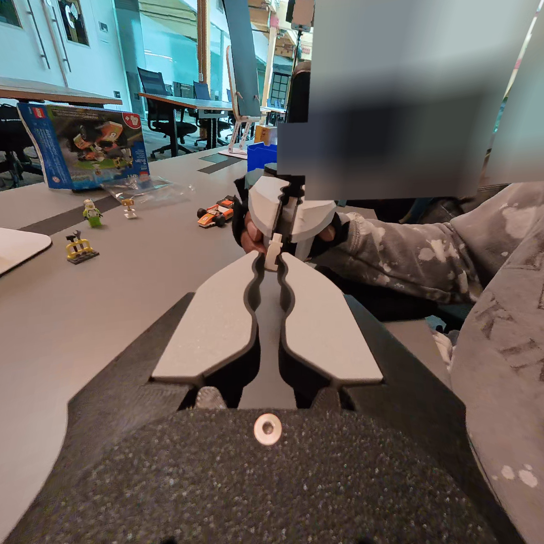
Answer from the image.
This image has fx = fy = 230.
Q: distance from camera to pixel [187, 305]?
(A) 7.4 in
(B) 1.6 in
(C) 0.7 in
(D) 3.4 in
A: (D) 3.4 in
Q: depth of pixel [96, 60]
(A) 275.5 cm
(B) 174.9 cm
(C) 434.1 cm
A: (C) 434.1 cm
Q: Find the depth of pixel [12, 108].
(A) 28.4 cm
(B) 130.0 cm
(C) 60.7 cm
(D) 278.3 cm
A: (B) 130.0 cm
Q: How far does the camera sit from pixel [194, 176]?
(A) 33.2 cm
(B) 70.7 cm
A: (B) 70.7 cm
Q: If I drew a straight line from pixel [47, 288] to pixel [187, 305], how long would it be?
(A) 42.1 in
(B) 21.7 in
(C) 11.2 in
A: (C) 11.2 in
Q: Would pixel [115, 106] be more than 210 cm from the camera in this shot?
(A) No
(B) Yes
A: (B) Yes
